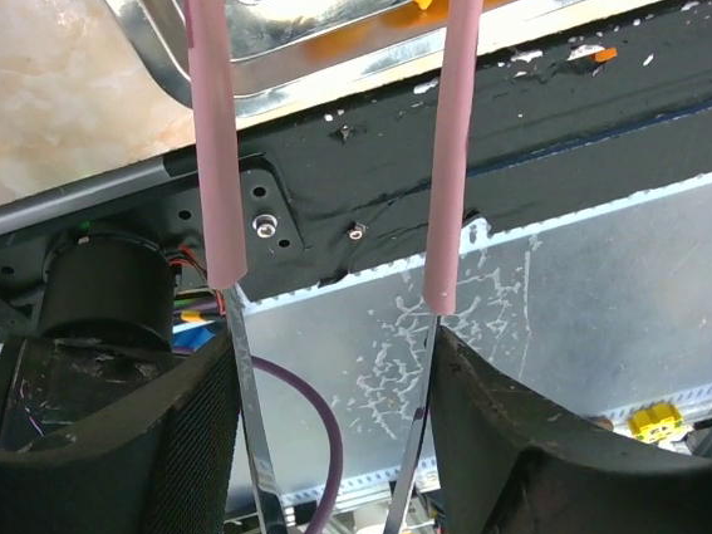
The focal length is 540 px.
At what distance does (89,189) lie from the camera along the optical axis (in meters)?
0.259

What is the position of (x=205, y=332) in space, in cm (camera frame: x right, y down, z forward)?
(-10.0, 4.3, 35.7)

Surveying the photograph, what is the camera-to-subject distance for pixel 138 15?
0.196 meters

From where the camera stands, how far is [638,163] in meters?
0.315

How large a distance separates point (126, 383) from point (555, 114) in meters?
0.239

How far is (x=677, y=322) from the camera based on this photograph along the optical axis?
47.5 cm

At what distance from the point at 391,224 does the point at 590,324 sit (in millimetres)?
230

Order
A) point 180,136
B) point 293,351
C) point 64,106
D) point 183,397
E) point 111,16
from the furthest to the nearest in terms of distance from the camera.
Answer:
point 293,351 > point 180,136 > point 64,106 > point 111,16 > point 183,397

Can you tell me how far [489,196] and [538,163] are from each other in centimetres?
3.1

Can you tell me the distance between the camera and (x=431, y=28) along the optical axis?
0.746 feet

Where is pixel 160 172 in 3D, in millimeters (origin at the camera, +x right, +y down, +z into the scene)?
(-96, -46, 261)

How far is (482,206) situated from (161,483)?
0.892 feet

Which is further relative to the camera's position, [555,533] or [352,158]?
[352,158]

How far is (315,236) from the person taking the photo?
0.309m

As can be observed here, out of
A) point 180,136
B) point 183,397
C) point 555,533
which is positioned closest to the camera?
point 555,533

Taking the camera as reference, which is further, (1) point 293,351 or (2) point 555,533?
(1) point 293,351

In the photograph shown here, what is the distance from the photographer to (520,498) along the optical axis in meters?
0.076

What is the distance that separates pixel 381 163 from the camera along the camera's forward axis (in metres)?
0.284

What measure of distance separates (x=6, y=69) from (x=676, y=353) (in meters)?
0.566

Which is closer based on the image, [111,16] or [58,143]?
[111,16]

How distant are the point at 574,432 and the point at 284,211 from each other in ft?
0.739

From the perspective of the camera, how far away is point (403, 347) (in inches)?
16.52

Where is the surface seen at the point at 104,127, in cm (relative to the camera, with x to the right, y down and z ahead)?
(-11.3, -6.3, 23.8)
